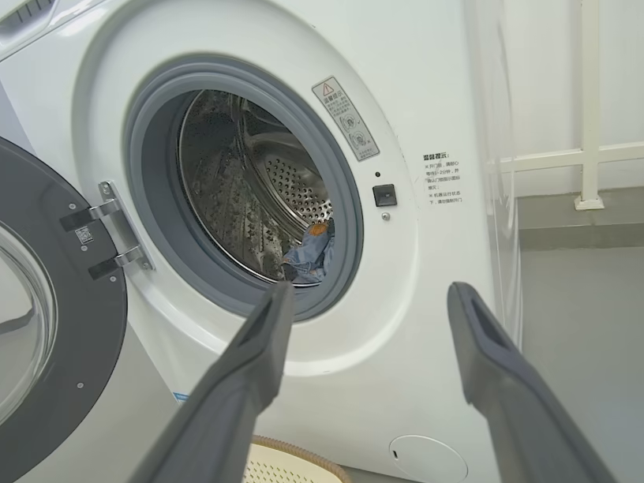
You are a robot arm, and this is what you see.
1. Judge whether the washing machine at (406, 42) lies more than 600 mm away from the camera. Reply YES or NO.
NO
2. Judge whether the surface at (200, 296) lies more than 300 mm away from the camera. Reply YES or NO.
YES
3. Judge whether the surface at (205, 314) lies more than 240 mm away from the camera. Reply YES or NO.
YES
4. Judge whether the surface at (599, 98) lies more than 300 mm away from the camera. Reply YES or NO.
YES
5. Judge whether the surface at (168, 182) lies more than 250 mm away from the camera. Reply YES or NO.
YES
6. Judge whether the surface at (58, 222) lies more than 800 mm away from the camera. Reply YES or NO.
NO
